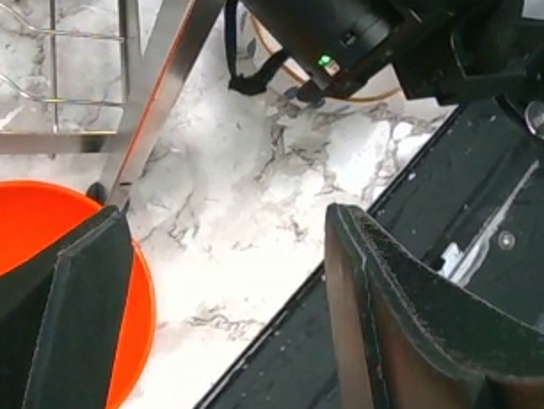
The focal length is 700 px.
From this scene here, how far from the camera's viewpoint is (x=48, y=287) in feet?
0.32

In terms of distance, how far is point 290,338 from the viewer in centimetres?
38.9

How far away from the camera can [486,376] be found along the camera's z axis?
5.0 cm

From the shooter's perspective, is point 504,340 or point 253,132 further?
point 253,132

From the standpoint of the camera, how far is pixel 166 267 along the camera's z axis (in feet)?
1.23

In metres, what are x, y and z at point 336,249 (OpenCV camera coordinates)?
(0.012, 0.008, 0.128)

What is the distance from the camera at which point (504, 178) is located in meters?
0.47

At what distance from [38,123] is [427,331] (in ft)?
1.08

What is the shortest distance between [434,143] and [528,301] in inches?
4.55

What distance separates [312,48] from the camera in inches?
10.54

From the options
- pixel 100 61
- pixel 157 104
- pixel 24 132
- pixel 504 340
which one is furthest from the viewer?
pixel 100 61

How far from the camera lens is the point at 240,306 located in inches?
15.09

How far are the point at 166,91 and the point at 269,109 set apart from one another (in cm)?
19.8

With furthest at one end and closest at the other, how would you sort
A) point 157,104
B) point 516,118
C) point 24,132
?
point 516,118 → point 24,132 → point 157,104

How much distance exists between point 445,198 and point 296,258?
113mm

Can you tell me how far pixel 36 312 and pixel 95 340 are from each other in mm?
28

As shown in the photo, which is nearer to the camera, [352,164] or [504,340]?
[504,340]

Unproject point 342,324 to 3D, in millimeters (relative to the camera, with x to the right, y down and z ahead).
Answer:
(12, 20, 122)

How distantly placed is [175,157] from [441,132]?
18.4 cm

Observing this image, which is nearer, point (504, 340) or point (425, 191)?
point (504, 340)

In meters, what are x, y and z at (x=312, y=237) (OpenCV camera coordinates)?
(0.023, 0.018, 0.410)

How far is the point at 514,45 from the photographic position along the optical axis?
0.953ft

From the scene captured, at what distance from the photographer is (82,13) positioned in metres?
0.40
